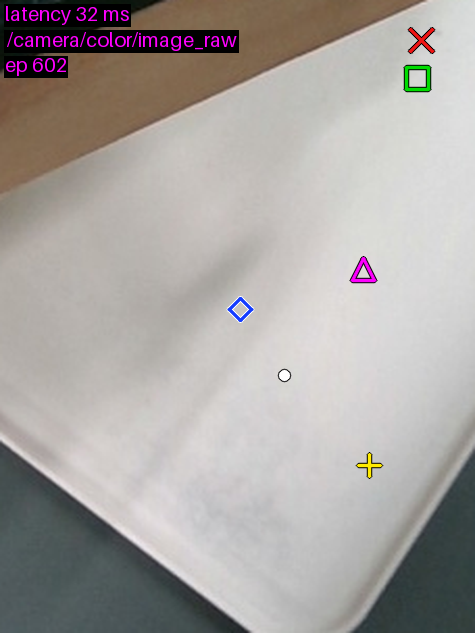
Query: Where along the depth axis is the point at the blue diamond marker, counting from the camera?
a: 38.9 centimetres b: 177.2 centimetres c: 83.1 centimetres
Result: a: 38.9 centimetres
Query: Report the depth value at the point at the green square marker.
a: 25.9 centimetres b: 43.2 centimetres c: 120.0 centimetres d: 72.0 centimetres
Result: b: 43.2 centimetres
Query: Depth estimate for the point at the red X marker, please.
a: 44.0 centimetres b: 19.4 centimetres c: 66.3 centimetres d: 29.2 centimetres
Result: a: 44.0 centimetres
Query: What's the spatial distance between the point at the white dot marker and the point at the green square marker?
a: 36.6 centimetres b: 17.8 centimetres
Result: b: 17.8 centimetres
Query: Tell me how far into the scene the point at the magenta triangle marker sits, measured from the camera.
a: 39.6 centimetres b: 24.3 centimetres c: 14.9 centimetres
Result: a: 39.6 centimetres
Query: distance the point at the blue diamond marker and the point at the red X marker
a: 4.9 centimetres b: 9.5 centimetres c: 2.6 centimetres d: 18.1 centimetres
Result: d: 18.1 centimetres
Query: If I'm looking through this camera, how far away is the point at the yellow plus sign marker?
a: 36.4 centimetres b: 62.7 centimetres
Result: a: 36.4 centimetres
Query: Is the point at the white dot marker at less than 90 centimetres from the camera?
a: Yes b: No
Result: a: Yes
